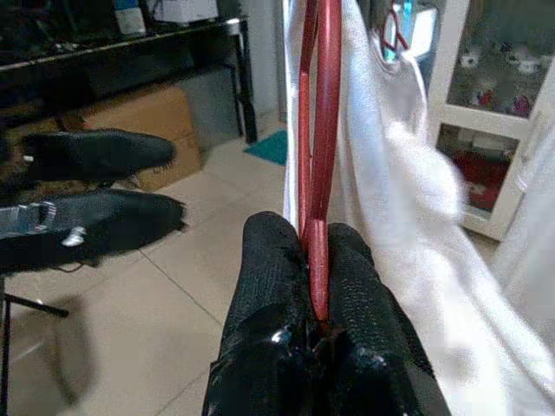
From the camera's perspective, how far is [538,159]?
612mm

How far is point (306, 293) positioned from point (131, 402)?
1029mm

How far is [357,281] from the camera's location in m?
0.066

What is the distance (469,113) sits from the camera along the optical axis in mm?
1060

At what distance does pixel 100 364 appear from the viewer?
0.970 metres

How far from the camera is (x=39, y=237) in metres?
0.114

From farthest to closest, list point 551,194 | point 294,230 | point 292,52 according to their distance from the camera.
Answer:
1. point 551,194
2. point 292,52
3. point 294,230

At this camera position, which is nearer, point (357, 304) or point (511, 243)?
point (357, 304)

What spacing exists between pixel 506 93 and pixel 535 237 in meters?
0.577

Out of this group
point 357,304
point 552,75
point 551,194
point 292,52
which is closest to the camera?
point 357,304

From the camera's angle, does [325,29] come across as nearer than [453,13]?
Yes

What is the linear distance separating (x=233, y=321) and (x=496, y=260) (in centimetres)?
82.7

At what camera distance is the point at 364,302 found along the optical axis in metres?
0.062

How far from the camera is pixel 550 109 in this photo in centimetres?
93.2

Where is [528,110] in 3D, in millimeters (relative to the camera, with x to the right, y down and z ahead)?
(719, -270, 998)

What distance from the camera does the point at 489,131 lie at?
104.0 centimetres

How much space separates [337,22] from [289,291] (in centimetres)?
5.6

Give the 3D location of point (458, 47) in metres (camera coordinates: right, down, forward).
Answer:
(0.527, -0.460, 1.016)

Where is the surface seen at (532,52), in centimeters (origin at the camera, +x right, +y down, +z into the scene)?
(69.7, -41.6, 95.3)

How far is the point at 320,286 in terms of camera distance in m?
0.068

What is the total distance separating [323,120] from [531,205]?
0.725m

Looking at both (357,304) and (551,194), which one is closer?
(357,304)

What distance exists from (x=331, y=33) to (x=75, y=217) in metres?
0.104
